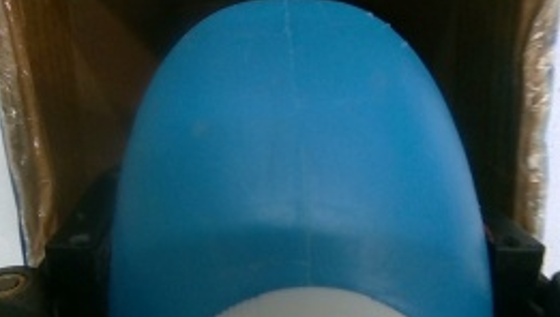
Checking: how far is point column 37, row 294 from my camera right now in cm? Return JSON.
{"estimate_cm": 6.3}
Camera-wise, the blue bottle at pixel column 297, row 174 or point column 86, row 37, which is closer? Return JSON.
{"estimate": "blue bottle at pixel column 297, row 174"}
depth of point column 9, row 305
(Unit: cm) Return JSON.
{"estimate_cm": 5.9}
